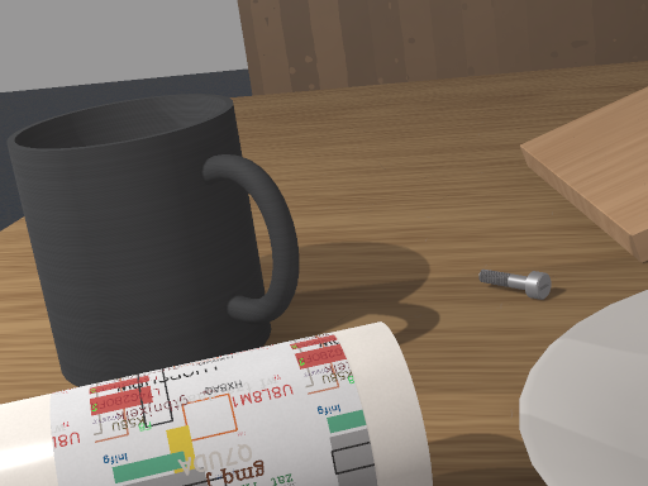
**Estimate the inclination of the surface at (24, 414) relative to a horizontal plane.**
6°

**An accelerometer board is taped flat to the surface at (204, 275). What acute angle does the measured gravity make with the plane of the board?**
0°

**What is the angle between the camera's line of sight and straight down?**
72°

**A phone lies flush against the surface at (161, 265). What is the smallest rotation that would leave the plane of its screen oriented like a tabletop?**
90°

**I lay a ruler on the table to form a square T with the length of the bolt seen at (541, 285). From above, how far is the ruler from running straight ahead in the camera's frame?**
43°

